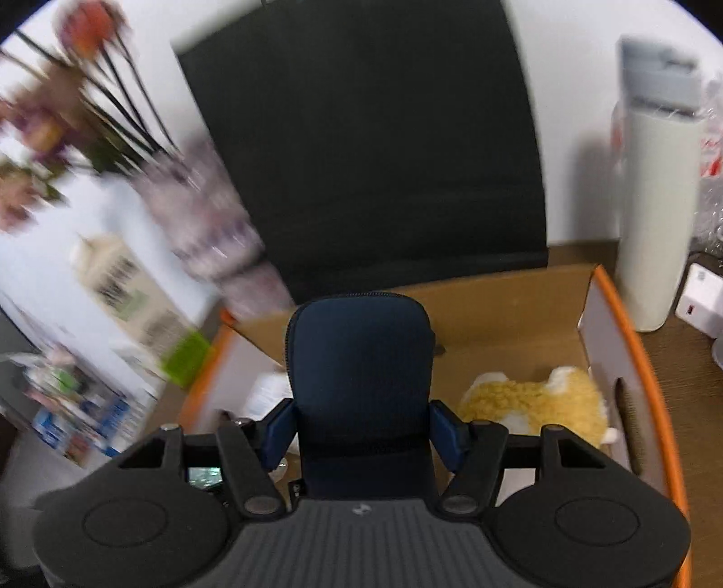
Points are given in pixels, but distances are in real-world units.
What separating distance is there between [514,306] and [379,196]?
0.435ft

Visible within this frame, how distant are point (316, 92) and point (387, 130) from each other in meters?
0.058

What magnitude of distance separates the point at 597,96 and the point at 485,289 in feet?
0.771

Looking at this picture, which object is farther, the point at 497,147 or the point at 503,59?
the point at 497,147

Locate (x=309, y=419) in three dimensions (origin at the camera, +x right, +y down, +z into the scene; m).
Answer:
(-0.021, 0.035, 0.123)

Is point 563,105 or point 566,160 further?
point 566,160

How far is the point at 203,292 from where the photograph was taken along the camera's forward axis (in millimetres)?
570

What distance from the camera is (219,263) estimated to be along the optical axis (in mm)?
320

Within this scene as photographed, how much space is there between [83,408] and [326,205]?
172.1cm

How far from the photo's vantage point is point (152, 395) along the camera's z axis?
46.78 inches

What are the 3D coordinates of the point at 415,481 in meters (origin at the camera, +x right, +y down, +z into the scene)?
(0.020, 0.061, 0.122)

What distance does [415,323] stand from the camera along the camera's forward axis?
11.8cm

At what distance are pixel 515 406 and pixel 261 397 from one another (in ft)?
0.641

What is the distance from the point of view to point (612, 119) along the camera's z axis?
21.3 cm

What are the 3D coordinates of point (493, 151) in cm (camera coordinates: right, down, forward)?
(8.5, -11.5, 18.8)

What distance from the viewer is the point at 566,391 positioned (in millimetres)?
167

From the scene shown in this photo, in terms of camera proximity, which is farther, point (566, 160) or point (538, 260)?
point (566, 160)

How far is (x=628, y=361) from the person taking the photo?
0.158 meters

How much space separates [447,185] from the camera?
0.721ft

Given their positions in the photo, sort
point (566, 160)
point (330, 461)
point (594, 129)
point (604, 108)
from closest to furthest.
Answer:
point (330, 461), point (604, 108), point (594, 129), point (566, 160)

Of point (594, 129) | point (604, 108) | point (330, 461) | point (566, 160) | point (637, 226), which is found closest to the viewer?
point (330, 461)

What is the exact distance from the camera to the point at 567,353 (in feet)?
0.775

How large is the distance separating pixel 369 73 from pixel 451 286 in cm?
16.1
